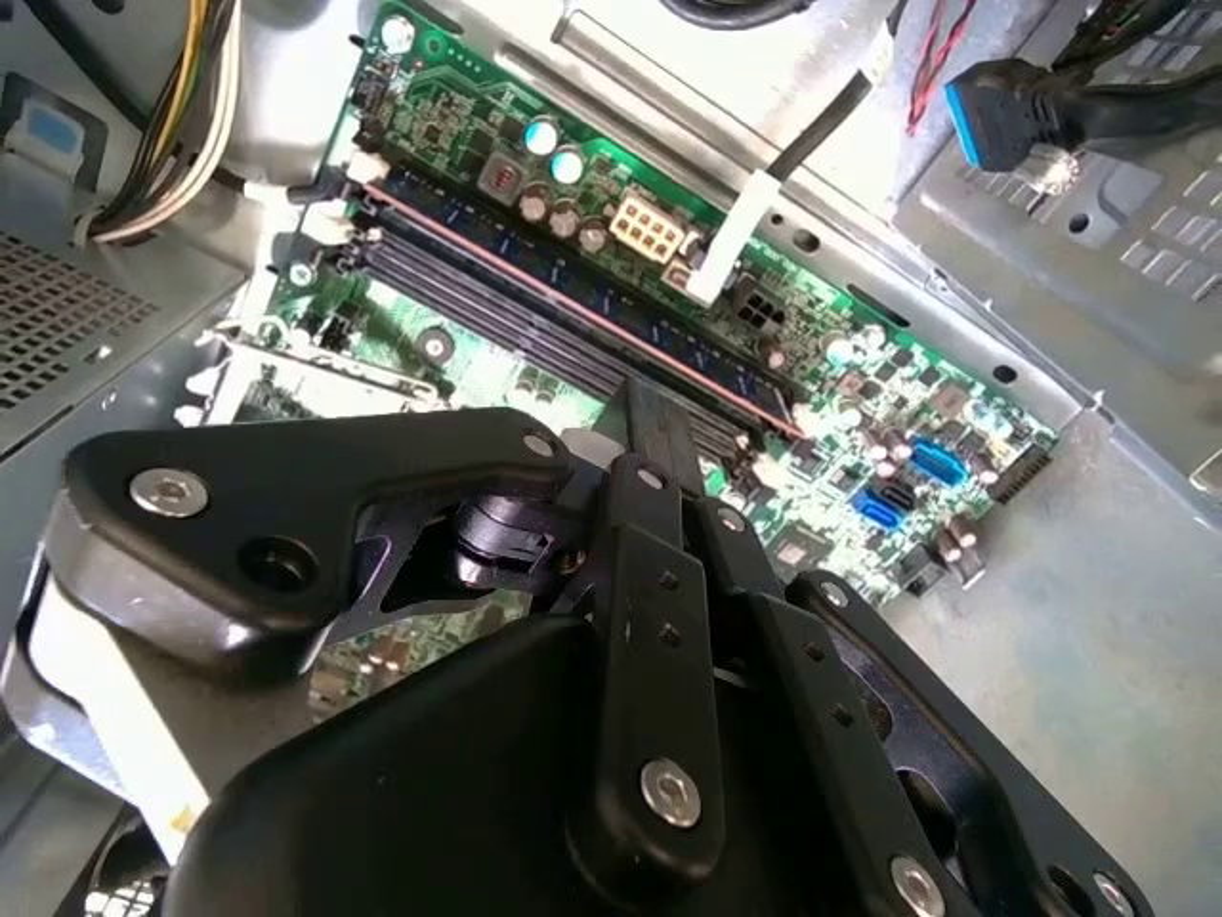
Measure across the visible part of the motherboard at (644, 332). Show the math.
Physical size ≈ 23.9 cm
Edge pixels: (318, 208), (1028, 479)
Apparent size = √((1028 − 318)² + (479 − 208)²) = 760 px
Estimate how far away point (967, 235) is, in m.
0.19
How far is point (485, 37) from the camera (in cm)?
19.9
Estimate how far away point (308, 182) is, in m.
0.22
